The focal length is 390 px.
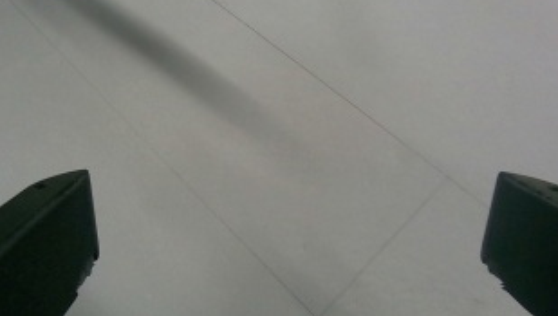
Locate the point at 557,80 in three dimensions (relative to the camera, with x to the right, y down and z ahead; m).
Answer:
(0.152, -0.042, 0.225)

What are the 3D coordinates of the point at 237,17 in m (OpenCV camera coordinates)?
(-0.026, -0.086, 0.239)

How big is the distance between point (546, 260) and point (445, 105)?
14.7cm

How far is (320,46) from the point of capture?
0.755 ft

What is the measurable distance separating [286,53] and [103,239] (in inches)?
5.47

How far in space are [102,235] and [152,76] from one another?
0.302 ft

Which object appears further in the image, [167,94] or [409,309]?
[167,94]

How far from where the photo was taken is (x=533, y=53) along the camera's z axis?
9.19 inches

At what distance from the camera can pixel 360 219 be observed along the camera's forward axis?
18.3 cm

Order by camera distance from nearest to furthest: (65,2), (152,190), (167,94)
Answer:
(152,190), (167,94), (65,2)

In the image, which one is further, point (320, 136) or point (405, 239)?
point (320, 136)

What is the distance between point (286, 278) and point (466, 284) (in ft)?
0.252

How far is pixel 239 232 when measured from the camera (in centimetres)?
17.7

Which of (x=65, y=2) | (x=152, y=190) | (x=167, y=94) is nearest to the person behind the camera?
(x=152, y=190)

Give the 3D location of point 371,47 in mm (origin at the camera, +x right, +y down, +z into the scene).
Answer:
(53, -63, 231)

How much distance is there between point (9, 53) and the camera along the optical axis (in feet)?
0.721

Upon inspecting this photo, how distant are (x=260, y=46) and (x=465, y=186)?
13.2 centimetres

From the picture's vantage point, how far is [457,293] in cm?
16.9

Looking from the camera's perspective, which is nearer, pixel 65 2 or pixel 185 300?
pixel 185 300

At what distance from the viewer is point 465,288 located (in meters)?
0.170

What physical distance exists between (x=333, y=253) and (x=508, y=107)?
0.125 m

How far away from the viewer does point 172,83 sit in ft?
0.702

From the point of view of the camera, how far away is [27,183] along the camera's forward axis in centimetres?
18.3
